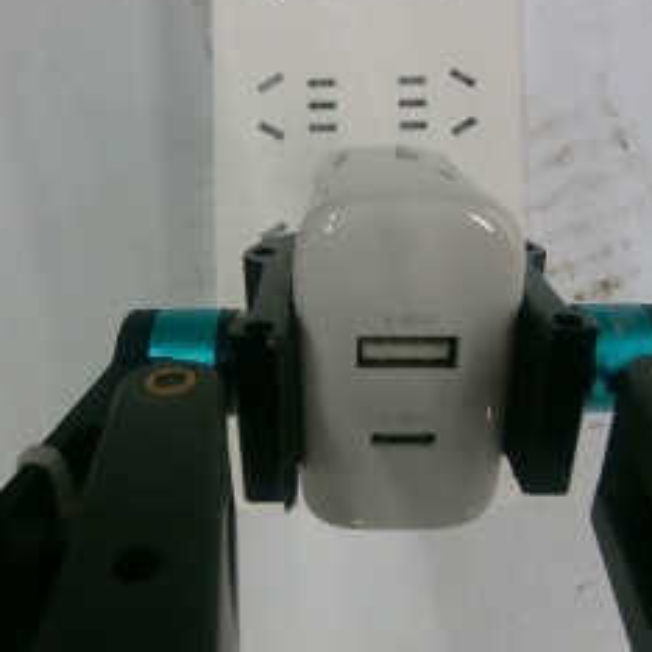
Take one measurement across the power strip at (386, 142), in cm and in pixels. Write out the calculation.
True size ≈ 8.5 cm
Endpoints: (215, 145), (518, 140)
Size in pixels = √((518 − 215)² + (145 − 140)²) = 303 px
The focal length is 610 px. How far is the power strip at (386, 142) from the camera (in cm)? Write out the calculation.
Distance from the camera = focal length × true size / size in pixels = 610 × 8.5 / 303 = 17.1 cm
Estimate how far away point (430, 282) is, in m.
0.067
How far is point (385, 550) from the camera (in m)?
0.196
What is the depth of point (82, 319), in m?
0.198
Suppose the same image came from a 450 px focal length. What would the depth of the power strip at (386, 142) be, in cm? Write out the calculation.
Distance from the camera = focal length × true size / size in pixels = 450 × 8.5 / 303 = 12.6 cm
